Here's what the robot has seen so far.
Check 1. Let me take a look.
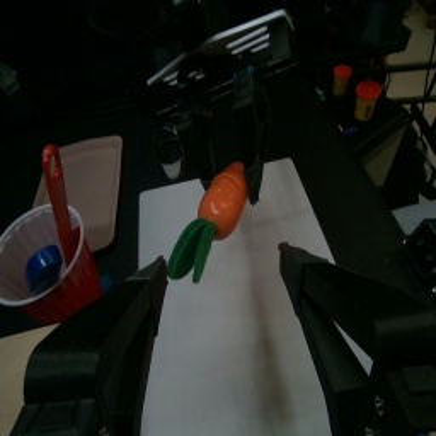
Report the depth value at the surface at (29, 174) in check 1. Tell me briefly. About 0.532 m.
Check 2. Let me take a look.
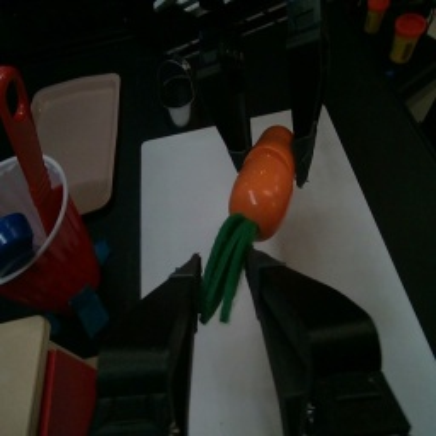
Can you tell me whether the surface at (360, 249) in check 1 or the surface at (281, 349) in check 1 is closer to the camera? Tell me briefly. Should be the surface at (281, 349) in check 1.
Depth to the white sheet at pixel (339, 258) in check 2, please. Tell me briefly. It's 0.303 m away.
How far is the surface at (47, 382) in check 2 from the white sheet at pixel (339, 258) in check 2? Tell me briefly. Just about 0.286 m.
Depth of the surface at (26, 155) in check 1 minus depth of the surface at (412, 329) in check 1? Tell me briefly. Just about 0.490 m.
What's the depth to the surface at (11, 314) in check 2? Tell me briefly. Roughly 0.304 m.
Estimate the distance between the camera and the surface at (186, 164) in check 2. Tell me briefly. It's about 0.375 m away.
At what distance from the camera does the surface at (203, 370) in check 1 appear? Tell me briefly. Depth: 0.322 m.
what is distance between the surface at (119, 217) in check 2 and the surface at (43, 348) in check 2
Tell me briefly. ~0.187 m
